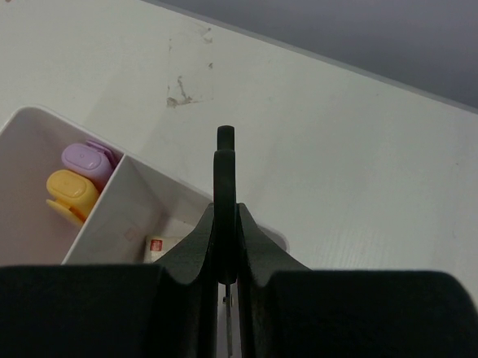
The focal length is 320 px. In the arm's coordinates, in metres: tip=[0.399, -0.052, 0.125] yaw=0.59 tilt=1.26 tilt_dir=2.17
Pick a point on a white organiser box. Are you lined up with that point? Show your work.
White organiser box: pixel (11, 228)
Spot straight below the gripper: (228, 206)
Error right in the picture ≈ -0.104 m
Error up in the picture ≈ -0.010 m
Picture right, in the arm's axes = (cos(yaw), sin(yaw)) = (cos(0.59), sin(0.59)) = (0.831, 0.556)
Picture up, in the arm's axes = (-sin(yaw), cos(yaw)) = (-0.556, 0.831)
Move = error right × picture right + error up × picture up = -0.104 × (0.831, 0.556) + (-0.010) × (-0.556, 0.831) = (-0.081, -0.066) m
New position = tip + move = (0.399, -0.052) + (-0.081, -0.066) = (0.318, -0.118) m
Length of the move = √((-0.081)² + (-0.066)²) = 0.104 m
Lined up (within 0.02 m)? 0.104 ≥ 0.02, so no
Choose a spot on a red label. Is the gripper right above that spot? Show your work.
Red label: pixel (156, 244)
Spot straight below the gripper: (228, 206)
Error right in the picture ≈ -0.056 m
Error up in the picture ≈ -0.003 m
Picture right, in the arm's axes = (cos(yaw), sin(yaw)) = (cos(0.59), sin(0.59)) = (0.831, 0.556)
Picture up, in the arm's axes = (-sin(yaw), cos(yaw)) = (-0.556, 0.831)
Move = error right × picture right + error up × picture up = -0.056 × (0.831, 0.556) + (-0.003) × (-0.556, 0.831) = (-0.045, -0.034) m
New position = tip + move = (0.399, -0.052) + (-0.045, -0.034) = (0.354, -0.086) m
Length of the move = √((-0.045)² + (-0.034)²) = 0.056 m
Lined up (within 0.02 m)? 0.056 ≥ 0.02, so no
